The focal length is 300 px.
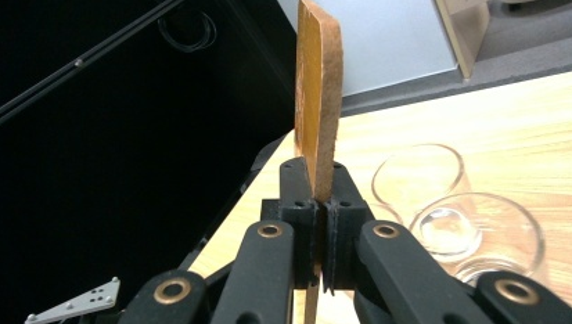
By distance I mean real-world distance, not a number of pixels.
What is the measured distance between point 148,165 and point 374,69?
4.025ft

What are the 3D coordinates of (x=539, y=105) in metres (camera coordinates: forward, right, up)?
(0.328, 0.277, 0.061)

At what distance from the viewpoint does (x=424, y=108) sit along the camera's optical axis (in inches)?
17.55

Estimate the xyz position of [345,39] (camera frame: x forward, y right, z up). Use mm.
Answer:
(1562, 309, 637)

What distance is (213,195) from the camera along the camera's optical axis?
148.5 centimetres

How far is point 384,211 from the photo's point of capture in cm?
23.7

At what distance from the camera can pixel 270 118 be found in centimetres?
167.9

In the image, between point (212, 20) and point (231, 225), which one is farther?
point (212, 20)

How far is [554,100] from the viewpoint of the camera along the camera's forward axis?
1.061 ft

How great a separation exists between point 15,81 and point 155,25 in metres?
0.556

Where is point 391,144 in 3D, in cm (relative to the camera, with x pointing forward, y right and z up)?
(42.9, 15.0, 2.5)

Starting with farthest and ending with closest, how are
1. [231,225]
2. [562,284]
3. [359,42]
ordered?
[359,42]
[231,225]
[562,284]

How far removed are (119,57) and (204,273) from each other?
1.075m

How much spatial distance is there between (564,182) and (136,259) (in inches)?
52.22

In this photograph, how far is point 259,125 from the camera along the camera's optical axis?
5.414 feet

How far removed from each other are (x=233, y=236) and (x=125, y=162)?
0.894 m

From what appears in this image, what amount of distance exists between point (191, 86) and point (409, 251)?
1.461 m

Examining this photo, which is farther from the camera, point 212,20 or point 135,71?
point 212,20

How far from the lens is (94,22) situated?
3.717ft

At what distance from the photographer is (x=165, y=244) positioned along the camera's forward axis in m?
1.299

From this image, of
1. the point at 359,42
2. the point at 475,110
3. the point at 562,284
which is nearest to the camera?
the point at 562,284

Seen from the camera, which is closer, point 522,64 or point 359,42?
point 522,64

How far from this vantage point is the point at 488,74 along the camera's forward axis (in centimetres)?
134.5
